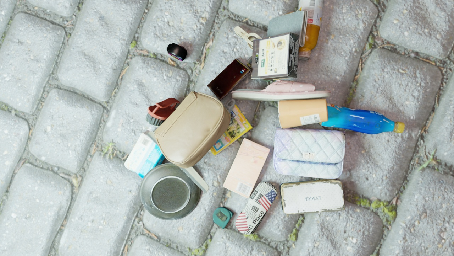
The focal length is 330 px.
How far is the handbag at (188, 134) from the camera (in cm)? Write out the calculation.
Edge pixels: (219, 100), (165, 158)
Actual size ≈ 21.1 cm
Size in pixels = √((219 - 165)² + (158 - 100)²) = 79 px
Distance from the camera = focal length · actual size / size in pixels = 330 · 21.1 / 79 = 88.1 cm
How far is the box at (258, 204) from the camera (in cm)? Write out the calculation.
Edge pixels: (270, 183), (240, 232)
Actual size ≈ 16.5 cm
Size in pixels = √((270 - 240)² + (232 - 183)²) = 57 px
Distance from the camera = focal length · actual size / size in pixels = 330 · 16.5 / 57 = 95.5 cm
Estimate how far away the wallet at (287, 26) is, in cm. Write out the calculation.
Edge pixels: (267, 28), (306, 28)
Actual size ≈ 10.9 cm
Size in pixels = 306 - 267 = 39 px
Distance from the camera = focal length · actual size / size in pixels = 330 · 10.9 / 39 = 92.2 cm
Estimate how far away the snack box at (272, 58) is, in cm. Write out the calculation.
Edge pixels: (252, 55), (298, 55)
Actual size ≈ 12.5 cm
Size in pixels = 298 - 252 = 46 px
Distance from the camera = focal length · actual size / size in pixels = 330 · 12.5 / 46 = 89.7 cm
